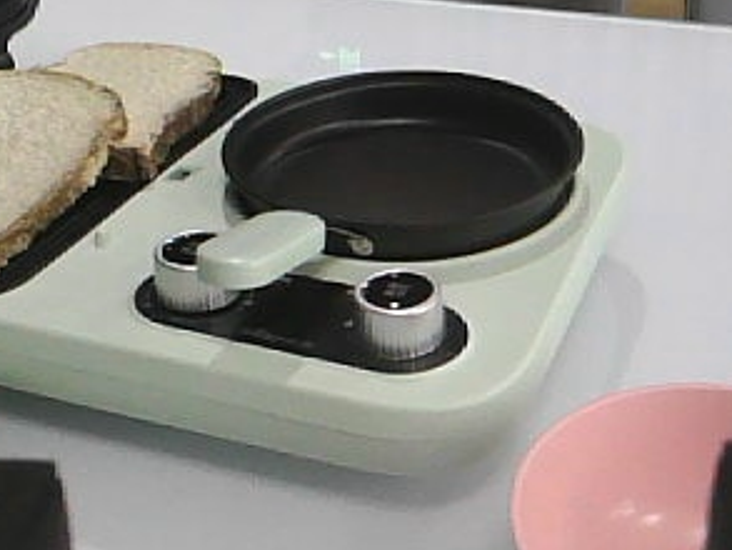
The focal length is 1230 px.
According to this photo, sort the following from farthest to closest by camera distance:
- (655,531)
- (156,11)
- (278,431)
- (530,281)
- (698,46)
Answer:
(156,11) > (698,46) > (530,281) > (278,431) > (655,531)

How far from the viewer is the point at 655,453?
1.354 feet

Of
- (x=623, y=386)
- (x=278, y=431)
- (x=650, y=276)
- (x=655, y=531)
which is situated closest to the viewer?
(x=655, y=531)

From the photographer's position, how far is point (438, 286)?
480mm

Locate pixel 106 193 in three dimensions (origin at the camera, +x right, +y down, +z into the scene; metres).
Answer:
(-0.119, -0.037, 0.561)

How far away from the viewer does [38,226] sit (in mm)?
514

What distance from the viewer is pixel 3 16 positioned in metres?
0.684

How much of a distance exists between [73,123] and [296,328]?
17.5cm

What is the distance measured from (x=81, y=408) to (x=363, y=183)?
6.30 inches

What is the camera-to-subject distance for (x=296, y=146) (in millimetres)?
597

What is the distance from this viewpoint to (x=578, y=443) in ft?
1.319

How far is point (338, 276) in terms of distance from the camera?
48.7 cm

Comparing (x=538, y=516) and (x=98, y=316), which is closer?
(x=538, y=516)

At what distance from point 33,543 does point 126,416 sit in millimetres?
429

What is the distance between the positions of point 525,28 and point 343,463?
0.538 meters

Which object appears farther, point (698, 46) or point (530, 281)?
point (698, 46)

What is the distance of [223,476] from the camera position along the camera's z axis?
47.8cm

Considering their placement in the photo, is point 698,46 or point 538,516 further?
point 698,46

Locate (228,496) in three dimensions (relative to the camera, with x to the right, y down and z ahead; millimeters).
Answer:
(-52, 83, 468)

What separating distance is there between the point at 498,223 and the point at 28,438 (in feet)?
0.684

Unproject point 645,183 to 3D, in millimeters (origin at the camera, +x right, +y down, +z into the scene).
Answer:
(155, -51, 681)

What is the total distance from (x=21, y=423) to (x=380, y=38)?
47.3 centimetres

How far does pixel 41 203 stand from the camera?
515 mm
